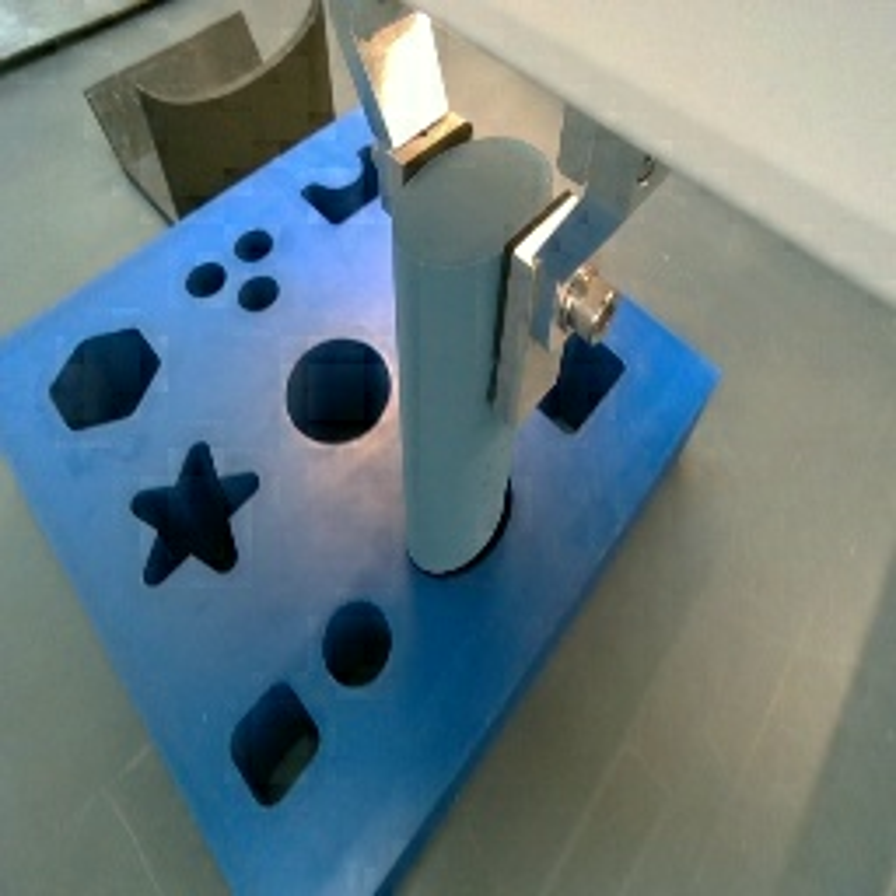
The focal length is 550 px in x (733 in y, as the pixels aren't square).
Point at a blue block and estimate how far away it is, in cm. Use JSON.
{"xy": [316, 698], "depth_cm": 17.1}
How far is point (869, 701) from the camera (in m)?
0.225
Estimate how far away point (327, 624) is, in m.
0.182
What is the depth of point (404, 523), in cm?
19.9
